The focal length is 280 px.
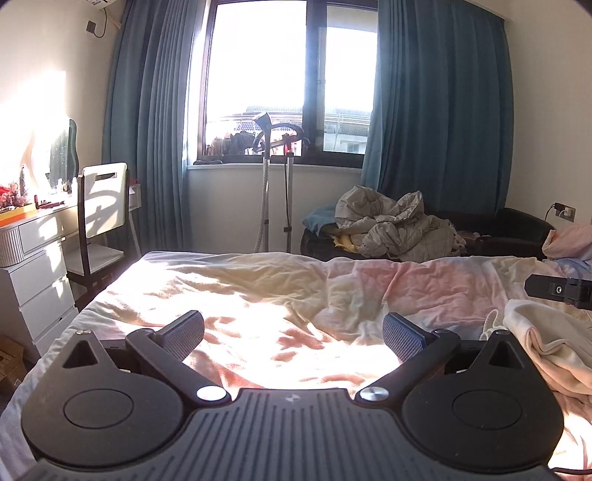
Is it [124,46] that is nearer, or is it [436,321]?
[436,321]

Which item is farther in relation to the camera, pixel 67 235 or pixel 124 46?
pixel 124 46

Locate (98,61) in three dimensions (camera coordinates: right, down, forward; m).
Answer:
(-1.369, -1.316, 1.266)

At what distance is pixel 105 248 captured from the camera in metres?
1.44

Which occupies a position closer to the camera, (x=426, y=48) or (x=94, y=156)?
(x=426, y=48)

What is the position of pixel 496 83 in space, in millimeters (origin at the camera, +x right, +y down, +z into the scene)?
(1551, -1233, 1376)

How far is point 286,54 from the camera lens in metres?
1.66

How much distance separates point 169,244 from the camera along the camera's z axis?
184.3 centimetres

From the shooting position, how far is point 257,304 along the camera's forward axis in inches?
21.62

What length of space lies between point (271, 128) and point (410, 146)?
920mm

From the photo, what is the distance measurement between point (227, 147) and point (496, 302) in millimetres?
1914

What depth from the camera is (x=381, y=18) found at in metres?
1.30

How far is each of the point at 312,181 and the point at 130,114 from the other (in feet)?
4.60

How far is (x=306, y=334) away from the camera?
0.47 meters

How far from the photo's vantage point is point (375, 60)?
145.0cm

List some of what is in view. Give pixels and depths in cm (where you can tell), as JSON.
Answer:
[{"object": "pastel duvet", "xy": [296, 289], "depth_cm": 61.2}, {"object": "white chair", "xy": [104, 200], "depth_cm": 113.3}, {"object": "cream garment", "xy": [548, 340]}, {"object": "garment steamer stand", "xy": [266, 178], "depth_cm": 145.7}]

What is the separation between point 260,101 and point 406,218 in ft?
4.33

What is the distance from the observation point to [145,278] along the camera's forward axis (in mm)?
576
